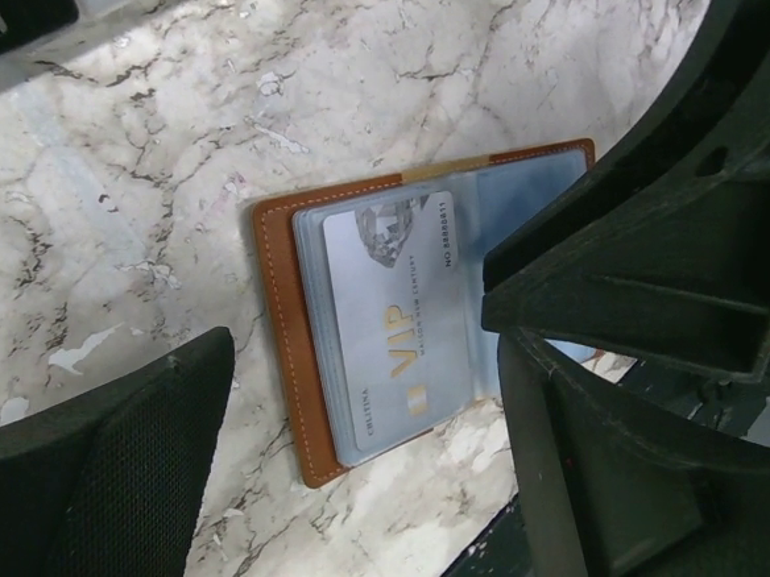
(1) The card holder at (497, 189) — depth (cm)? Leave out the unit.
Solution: 22.4
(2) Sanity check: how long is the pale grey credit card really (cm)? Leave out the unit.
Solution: 8.8
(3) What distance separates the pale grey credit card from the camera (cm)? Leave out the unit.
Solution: 20.3
